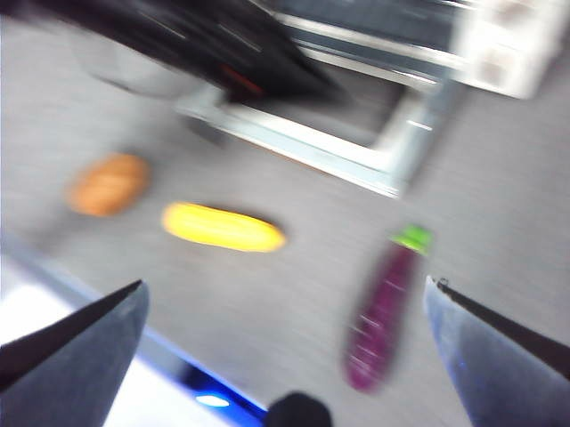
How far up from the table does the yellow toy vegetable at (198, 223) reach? about 3.9 centimeters
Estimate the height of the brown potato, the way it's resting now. about 5.6 centimeters
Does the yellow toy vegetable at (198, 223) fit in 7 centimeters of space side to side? yes
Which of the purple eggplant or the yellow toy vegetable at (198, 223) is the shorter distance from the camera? the purple eggplant
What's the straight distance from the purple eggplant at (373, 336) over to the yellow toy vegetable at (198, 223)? about 22.6 centimeters
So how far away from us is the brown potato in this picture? about 49.2 centimeters
